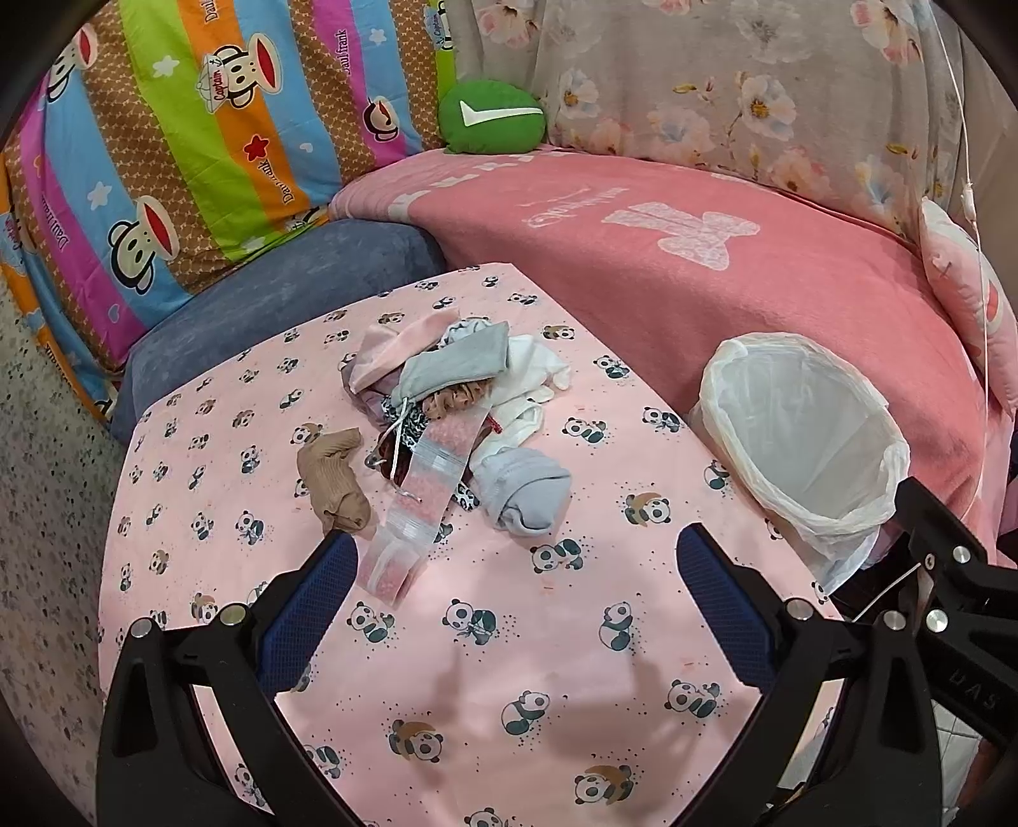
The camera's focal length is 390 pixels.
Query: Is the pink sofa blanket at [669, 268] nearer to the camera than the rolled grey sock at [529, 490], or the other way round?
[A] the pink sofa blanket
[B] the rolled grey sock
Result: B
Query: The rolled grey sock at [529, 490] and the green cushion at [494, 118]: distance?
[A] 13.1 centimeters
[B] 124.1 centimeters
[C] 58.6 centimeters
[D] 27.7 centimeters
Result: B
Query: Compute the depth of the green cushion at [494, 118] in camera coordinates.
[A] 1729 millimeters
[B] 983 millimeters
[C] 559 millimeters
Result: B
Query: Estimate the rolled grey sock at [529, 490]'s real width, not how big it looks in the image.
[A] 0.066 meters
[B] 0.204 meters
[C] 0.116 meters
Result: A
